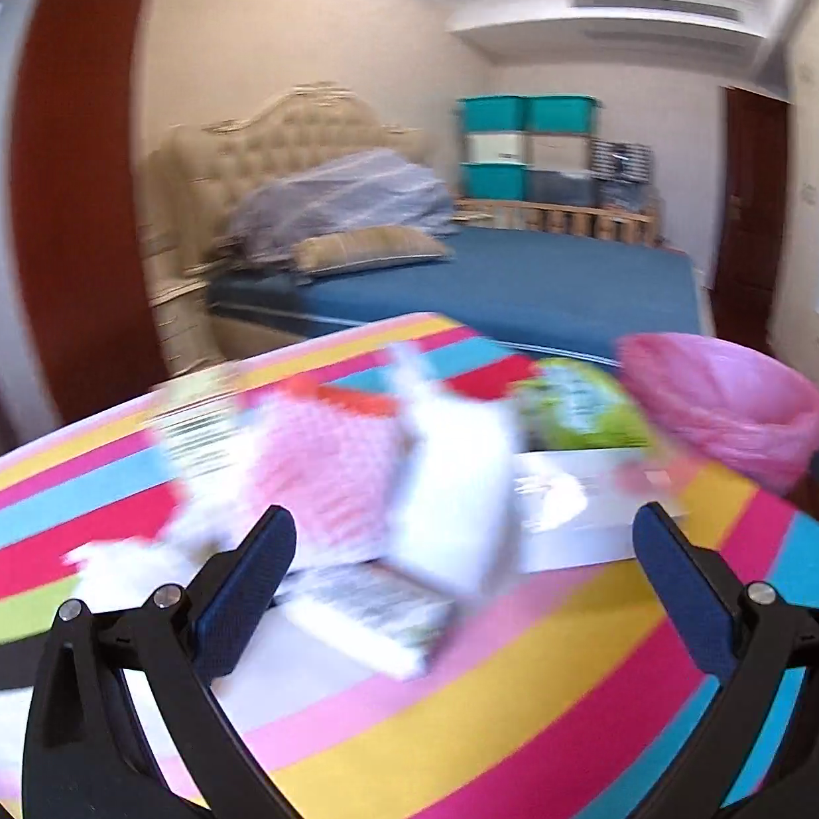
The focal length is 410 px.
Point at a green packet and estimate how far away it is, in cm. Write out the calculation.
Position in the image: (571, 402)
Endpoints: (515, 405), (631, 401)
Span in the image = √((631 − 515)² + (405 − 401)²) = 116 px
Physical span ≈ 7.9 cm
Depth = focal length × physical span ÷ span in the image = 410 × 7.9 ÷ 116 = 27.9 cm
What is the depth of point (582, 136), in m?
2.675
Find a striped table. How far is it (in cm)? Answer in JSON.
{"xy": [532, 707], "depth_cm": 14.2}
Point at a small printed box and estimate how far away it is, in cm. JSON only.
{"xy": [367, 609], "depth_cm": 16.3}
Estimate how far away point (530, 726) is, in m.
0.134
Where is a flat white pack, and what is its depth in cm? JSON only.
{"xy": [571, 515], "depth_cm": 20.4}
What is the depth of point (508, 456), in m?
0.209
